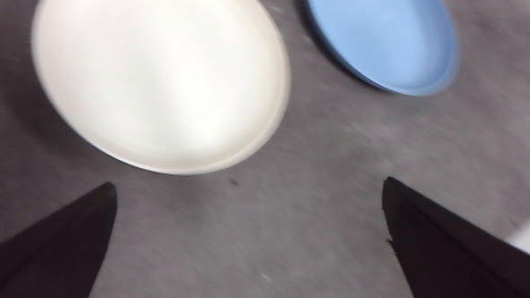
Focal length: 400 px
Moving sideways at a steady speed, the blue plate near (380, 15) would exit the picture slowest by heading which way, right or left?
Left

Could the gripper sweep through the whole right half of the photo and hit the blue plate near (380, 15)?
Yes

